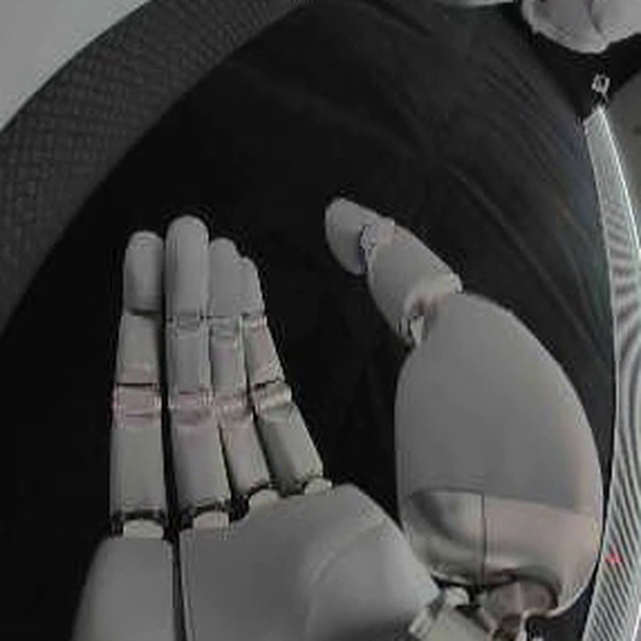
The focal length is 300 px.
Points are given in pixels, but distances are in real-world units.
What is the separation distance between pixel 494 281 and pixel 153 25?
3.483 ft

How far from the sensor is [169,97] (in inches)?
8.73

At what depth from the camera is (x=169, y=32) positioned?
0.171m

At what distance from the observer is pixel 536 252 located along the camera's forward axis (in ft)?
3.559

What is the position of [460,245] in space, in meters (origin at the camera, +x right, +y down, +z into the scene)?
(0.455, -0.195, 0.895)

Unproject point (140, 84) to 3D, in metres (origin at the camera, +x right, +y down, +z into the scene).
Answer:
(-0.140, -0.144, 0.178)

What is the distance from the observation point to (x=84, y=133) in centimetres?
15.3

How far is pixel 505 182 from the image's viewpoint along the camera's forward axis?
109.4 centimetres

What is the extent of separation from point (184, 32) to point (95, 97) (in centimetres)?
9.0

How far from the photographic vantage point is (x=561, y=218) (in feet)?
4.155

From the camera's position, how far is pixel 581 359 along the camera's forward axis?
1.096m

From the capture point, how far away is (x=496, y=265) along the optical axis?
94.9 centimetres

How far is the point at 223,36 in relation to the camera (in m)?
0.237

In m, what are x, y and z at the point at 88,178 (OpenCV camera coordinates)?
(-0.179, -0.086, 0.181)
